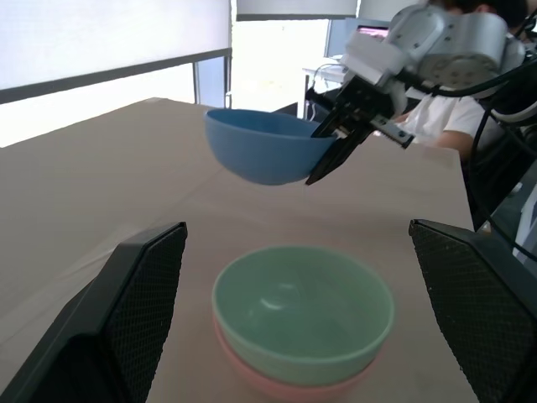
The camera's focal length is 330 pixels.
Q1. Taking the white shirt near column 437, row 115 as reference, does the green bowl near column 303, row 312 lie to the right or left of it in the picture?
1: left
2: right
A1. 1

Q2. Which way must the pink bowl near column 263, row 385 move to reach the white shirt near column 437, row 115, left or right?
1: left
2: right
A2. 2

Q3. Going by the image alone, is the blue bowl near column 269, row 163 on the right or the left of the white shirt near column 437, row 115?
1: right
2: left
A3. 2

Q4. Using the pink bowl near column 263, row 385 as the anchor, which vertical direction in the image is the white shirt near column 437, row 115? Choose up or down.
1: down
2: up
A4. 2

